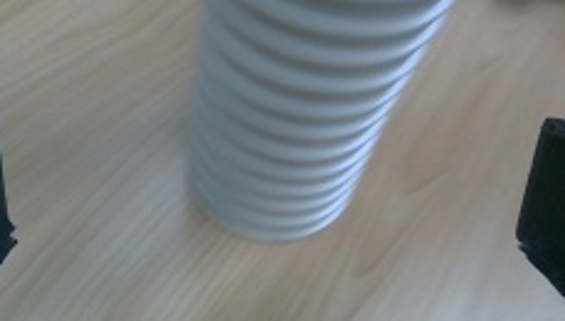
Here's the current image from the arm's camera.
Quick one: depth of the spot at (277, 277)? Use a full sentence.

The depth at the spot at (277, 277) is 253 millimeters.

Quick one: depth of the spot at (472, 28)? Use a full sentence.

Seen from the camera, the spot at (472, 28) lies at a depth of 400 millimeters.

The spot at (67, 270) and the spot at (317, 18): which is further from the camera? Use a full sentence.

Between the spot at (67, 270) and the spot at (317, 18), the more distant from the lens is the spot at (67, 270).

